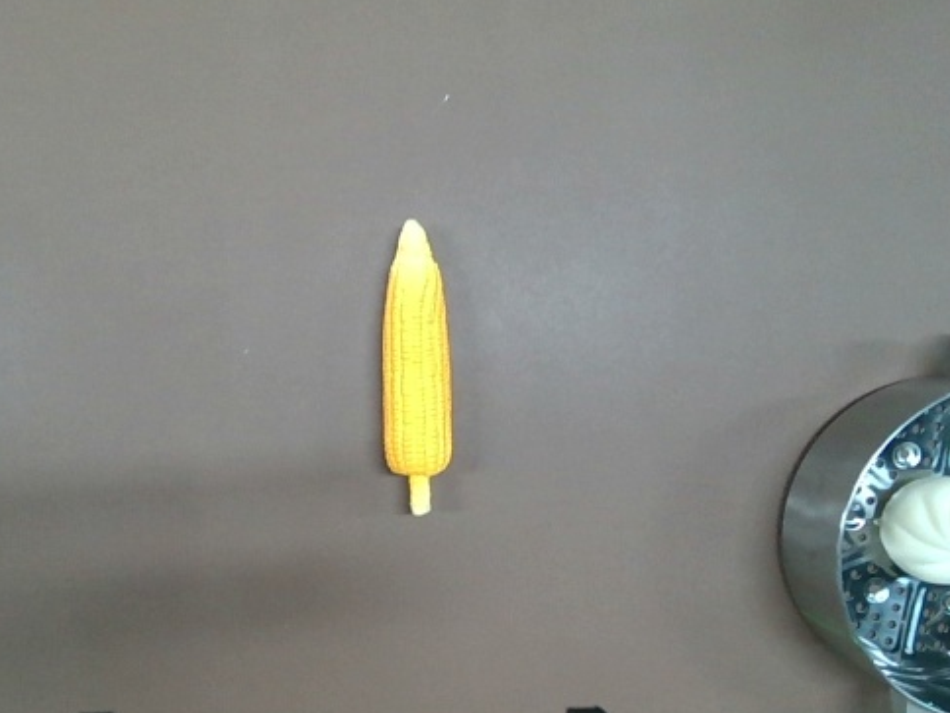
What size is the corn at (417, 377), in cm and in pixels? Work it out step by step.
Actual span: about 21.0 cm
Edges: (417, 222), (417, 513)
Apparent span = 513 - 222 = 291 px
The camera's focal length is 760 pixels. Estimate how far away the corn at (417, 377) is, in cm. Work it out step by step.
Distance from the camera = focal length * actual span / apparent span = 760 * 21.0 / 291 = 54.8 cm
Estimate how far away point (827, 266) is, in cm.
55.4
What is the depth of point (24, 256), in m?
0.561
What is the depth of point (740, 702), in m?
0.587
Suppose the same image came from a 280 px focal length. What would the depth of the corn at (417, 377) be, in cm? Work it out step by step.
Distance from the camera = focal length * actual span / apparent span = 280 * 21.0 / 291 = 20.2 cm
